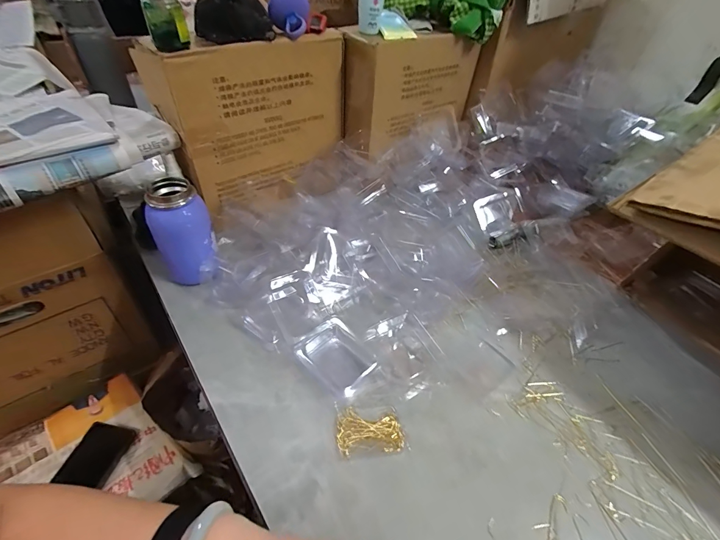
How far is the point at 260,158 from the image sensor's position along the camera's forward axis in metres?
0.587

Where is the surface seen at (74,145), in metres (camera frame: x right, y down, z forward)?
(-0.351, -0.153, 0.428)

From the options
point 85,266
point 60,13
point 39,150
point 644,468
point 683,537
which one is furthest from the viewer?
point 60,13

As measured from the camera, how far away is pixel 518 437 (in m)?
0.379

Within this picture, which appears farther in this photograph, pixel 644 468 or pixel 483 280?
pixel 483 280

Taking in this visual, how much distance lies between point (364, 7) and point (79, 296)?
0.664 metres

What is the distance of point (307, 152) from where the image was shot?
2.075 feet

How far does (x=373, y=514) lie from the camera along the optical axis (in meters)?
0.319

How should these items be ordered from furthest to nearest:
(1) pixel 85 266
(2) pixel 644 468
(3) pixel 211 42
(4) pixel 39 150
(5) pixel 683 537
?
(1) pixel 85 266 > (3) pixel 211 42 > (4) pixel 39 150 > (2) pixel 644 468 > (5) pixel 683 537

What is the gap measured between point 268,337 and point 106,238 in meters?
0.345

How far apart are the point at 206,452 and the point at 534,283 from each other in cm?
62.9

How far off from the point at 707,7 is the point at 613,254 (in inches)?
20.22

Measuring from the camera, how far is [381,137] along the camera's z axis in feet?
2.115

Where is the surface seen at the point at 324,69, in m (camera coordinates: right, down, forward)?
(-0.059, -0.328, 0.568)

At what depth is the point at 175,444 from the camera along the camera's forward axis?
60.4 cm

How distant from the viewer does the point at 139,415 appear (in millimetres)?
641

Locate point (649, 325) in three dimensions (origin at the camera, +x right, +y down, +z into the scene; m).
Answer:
(0.430, 0.083, 0.515)

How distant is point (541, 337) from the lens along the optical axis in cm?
48.5

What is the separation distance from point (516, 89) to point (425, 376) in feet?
2.308

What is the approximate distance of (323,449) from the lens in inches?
14.16

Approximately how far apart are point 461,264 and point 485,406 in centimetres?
22.9

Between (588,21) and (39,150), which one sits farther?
(588,21)

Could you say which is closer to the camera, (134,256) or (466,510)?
(466,510)
